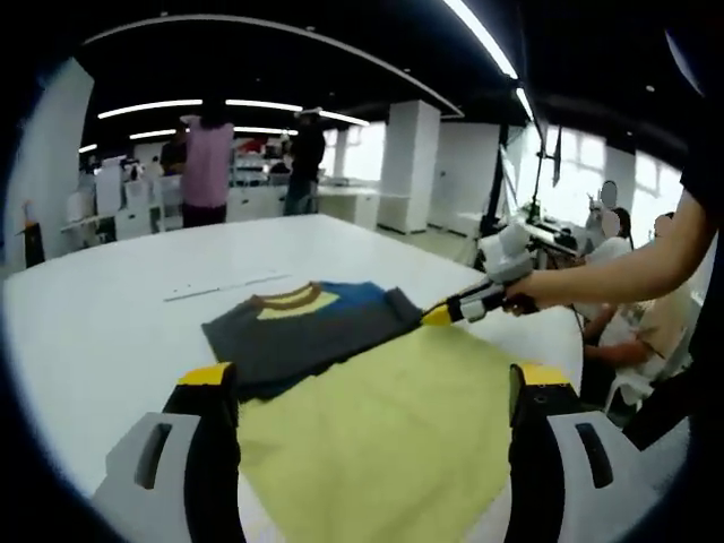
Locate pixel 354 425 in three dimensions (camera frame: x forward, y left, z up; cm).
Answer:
(19.6, 1.7, -15.5)

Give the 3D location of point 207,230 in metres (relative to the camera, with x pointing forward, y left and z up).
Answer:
(0.753, 0.625, 0.137)

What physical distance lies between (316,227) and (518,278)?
0.776 m

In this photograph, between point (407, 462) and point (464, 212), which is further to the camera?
point (464, 212)

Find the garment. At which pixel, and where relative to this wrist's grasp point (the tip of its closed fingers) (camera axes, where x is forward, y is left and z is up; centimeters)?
(303,336), offset (18.5, 9.1, -4.5)

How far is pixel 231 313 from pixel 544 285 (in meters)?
0.471

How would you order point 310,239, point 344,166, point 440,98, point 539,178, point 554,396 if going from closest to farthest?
point 554,396
point 310,239
point 539,178
point 440,98
point 344,166

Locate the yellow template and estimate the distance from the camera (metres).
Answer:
[385, 419], 0.208 metres

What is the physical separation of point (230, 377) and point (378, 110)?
5634 millimetres

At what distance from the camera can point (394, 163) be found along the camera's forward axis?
14.338 feet

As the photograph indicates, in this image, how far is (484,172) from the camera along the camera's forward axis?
4174mm

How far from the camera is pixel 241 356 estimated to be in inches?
9.61

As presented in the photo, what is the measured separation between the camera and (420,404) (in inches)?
9.00

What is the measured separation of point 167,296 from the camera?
333mm

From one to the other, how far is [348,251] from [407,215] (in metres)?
3.706

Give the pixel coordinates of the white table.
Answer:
(91, 328)

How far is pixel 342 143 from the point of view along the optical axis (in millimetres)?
5641

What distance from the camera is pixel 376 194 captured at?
328.7 centimetres

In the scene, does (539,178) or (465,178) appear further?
(465,178)

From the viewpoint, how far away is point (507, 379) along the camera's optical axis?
0.261 metres
